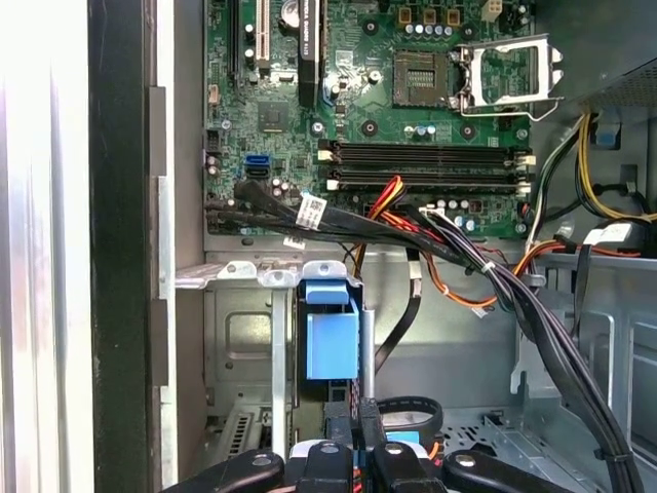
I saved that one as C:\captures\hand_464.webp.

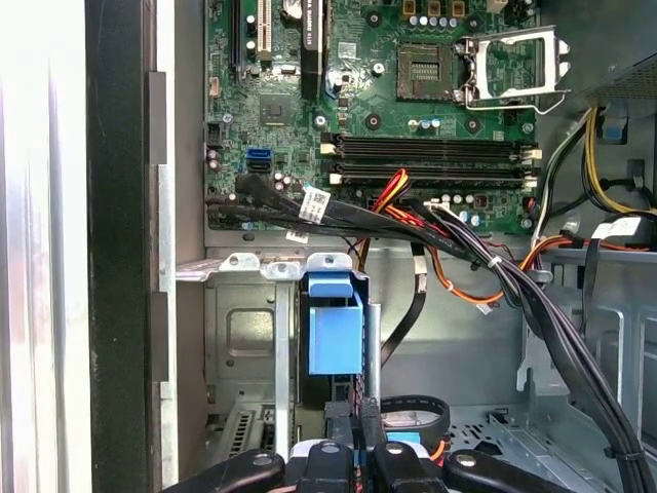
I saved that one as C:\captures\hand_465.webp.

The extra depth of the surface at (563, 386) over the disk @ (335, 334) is 4.3 in.
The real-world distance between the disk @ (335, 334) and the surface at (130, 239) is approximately 3.2 in.
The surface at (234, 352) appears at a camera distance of 12.1 in.
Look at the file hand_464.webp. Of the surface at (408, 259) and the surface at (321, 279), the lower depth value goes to the surface at (321, 279).
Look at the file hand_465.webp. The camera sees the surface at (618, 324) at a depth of 9.6 in.
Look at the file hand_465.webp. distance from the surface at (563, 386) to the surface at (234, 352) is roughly 9.1 in
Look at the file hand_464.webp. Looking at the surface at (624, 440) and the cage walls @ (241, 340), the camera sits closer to the surface at (624, 440).
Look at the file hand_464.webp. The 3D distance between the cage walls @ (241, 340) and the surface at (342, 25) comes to 9.8 in.
